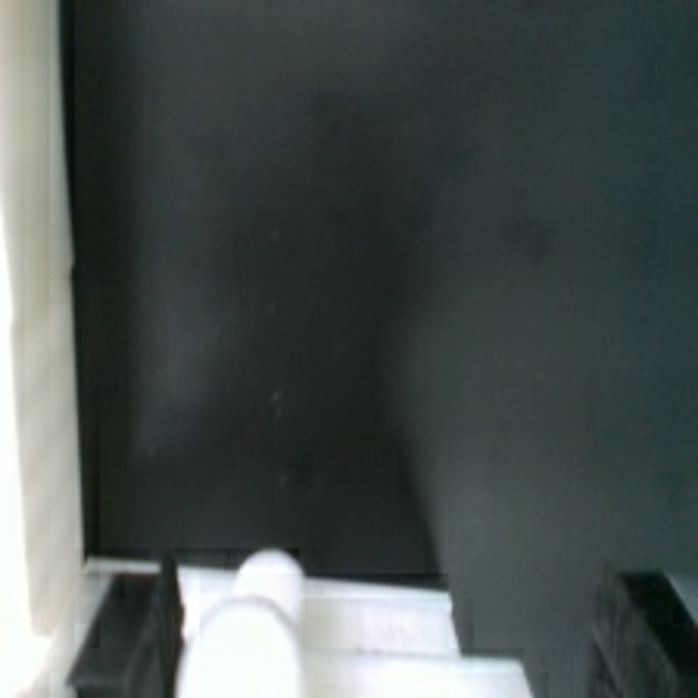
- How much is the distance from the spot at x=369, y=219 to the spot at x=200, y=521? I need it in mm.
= 73
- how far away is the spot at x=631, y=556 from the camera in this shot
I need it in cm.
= 16.5
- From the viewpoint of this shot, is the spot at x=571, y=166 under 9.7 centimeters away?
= No.
